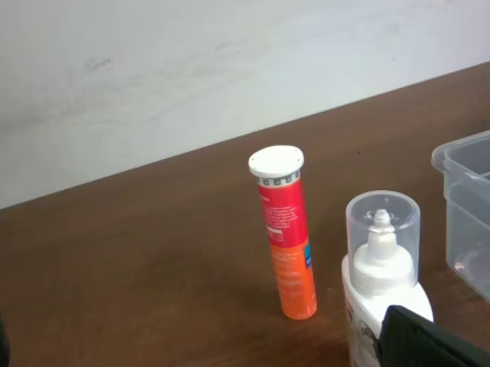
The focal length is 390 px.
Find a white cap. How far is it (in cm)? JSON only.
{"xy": [381, 210], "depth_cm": 16.7}
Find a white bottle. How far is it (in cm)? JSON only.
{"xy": [379, 273], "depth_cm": 17.8}
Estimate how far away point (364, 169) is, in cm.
45.9
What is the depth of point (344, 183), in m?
0.446
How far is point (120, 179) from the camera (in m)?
0.613
